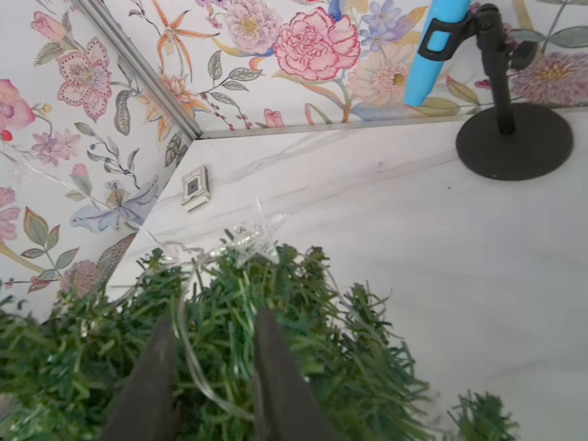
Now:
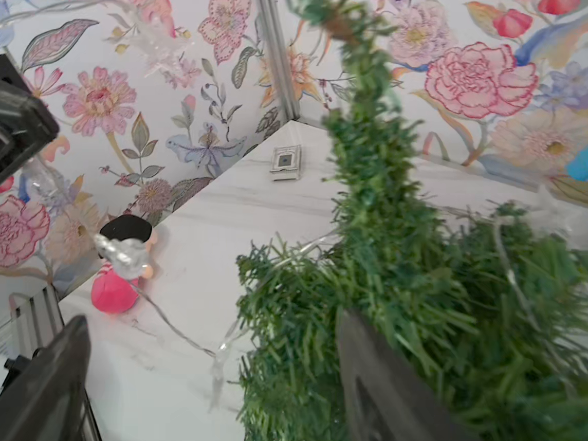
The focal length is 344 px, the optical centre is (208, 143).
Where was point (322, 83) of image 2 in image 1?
[203, 95]
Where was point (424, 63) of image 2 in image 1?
[269, 47]
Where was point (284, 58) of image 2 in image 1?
[162, 86]
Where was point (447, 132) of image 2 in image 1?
[317, 99]
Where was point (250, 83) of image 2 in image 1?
[138, 123]
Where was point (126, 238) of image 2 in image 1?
hidden
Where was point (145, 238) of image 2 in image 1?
hidden
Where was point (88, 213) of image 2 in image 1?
hidden
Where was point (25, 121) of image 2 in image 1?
moved
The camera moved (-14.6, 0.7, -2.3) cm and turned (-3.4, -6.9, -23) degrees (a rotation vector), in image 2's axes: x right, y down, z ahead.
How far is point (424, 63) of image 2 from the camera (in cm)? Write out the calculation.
In image 1: (269, 47)
Lens distortion: small, but non-square pixels can throw off triangulation
Estimated depth ≈ 62.2 cm
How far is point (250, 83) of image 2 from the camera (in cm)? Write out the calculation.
In image 1: (138, 123)
Lens distortion: small
Corrected for the turn = (138, 123) rotated by (3.4, 6.9, 23) degrees = (196, 86)
Parallax in x = 196 − 250 = -54 px
Pixels from centre = 196 − 208 = -12 px
Depth = (focal length × move right − pixels from centre × move ahead) ÷ parallax = (344 × (-14.6) − (-12) × (-2.3)) ÷ (-54) = (-5022.4 − 27.6) ÷ (-54) = -5050 ÷ (-54) = 93.5 cm
